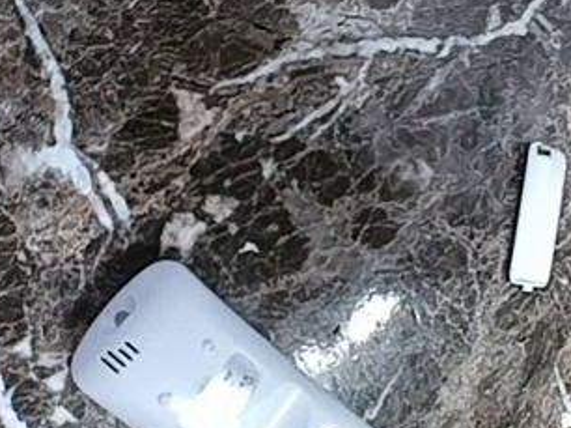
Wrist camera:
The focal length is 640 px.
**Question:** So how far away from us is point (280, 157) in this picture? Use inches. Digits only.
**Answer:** 7.9

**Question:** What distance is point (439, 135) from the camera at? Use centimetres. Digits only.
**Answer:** 23.3

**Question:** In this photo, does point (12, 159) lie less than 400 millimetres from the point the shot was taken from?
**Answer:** Yep.

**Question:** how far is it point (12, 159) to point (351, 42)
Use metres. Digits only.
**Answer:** 0.117

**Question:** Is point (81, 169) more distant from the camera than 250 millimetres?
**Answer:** Nope.

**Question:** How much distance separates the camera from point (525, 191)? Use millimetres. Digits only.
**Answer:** 253

